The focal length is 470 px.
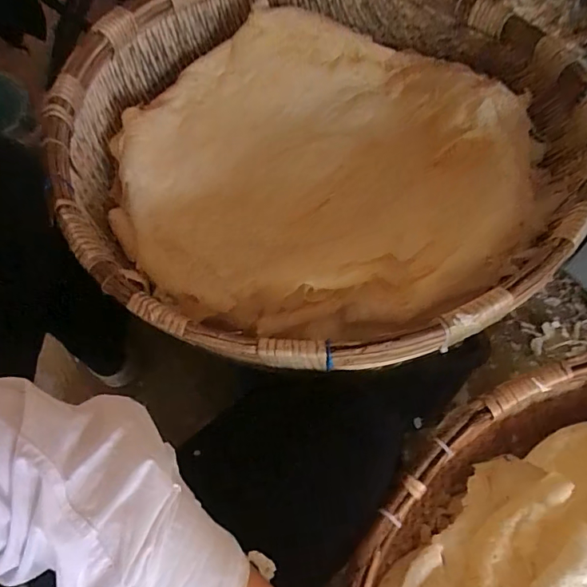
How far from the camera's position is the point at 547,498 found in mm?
429

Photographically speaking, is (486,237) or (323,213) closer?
(486,237)

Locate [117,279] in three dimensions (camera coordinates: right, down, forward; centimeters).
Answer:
(-19.0, -1.5, 50.8)

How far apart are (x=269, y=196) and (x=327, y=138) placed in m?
0.143

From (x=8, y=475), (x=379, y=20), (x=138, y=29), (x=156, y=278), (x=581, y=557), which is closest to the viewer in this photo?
(x=8, y=475)

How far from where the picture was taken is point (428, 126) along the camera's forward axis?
717 millimetres

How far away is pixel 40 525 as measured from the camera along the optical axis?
217 millimetres

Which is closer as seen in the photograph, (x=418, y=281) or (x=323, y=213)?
(x=418, y=281)

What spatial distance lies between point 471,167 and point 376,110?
21.0cm

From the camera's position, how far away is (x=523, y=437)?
531 millimetres

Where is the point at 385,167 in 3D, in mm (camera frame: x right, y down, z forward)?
(137, -188, 722)

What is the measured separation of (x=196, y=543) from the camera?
0.266 m

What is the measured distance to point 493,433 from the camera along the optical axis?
0.509 meters

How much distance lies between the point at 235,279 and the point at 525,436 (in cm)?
38.7

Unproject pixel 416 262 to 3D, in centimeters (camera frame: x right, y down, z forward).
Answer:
(15.3, -3.8, 59.3)

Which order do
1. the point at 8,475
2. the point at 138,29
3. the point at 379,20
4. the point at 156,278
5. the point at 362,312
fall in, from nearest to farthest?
1. the point at 8,475
2. the point at 362,312
3. the point at 156,278
4. the point at 138,29
5. the point at 379,20

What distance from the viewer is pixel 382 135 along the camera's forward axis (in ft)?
2.508

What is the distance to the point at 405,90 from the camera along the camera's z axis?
0.775 meters

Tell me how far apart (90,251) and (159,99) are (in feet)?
1.175

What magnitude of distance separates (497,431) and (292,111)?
596 millimetres

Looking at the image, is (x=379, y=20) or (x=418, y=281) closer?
(x=418, y=281)

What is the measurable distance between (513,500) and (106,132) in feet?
2.441

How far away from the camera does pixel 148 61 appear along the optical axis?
0.805m
